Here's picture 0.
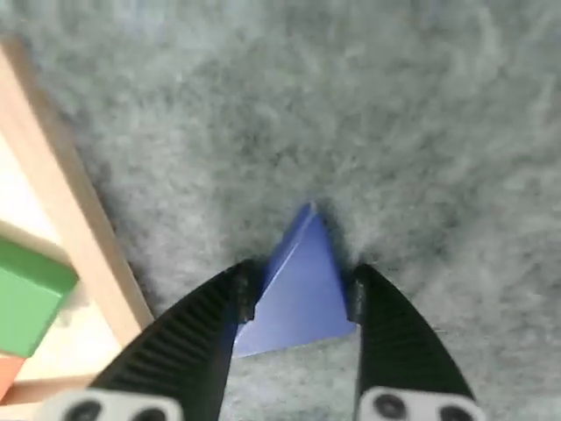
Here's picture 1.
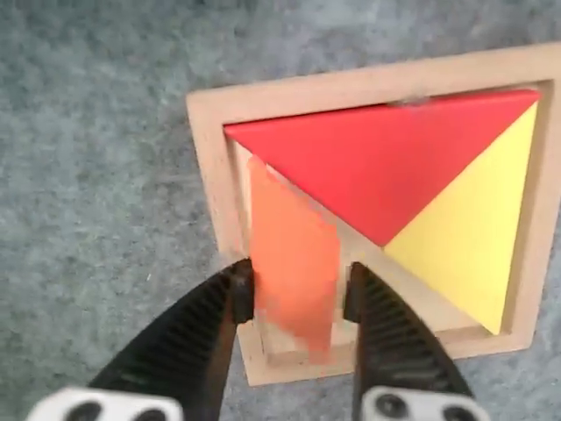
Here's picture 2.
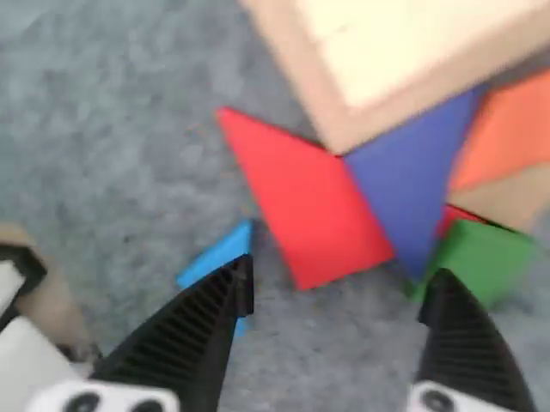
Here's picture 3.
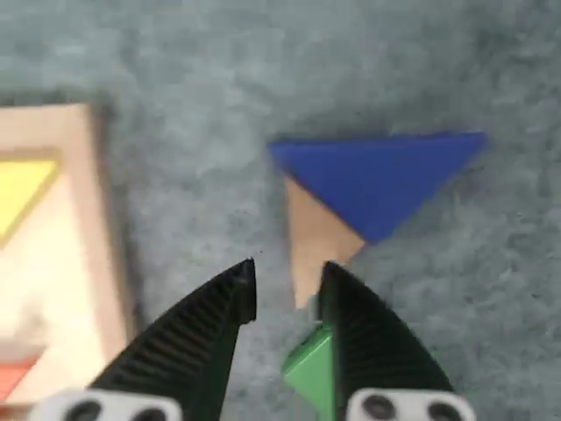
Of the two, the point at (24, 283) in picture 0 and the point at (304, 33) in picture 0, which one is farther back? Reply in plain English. The point at (24, 283) in picture 0 is the more distant one.
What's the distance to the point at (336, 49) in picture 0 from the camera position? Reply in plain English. 0.087 m, roughly.
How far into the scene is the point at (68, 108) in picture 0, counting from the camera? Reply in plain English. Roughly 0.096 m from the viewpoint.
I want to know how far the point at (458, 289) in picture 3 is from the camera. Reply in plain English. Around 0.142 m.
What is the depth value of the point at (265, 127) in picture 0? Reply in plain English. The depth is 0.097 m.
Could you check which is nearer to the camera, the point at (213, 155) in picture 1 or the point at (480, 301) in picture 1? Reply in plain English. The point at (213, 155) in picture 1 is nearer.
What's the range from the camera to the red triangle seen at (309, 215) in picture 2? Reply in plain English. Maybe 0.138 m.
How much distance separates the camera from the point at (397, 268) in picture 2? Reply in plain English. About 0.154 m from the camera.
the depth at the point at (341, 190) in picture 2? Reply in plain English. About 0.134 m.
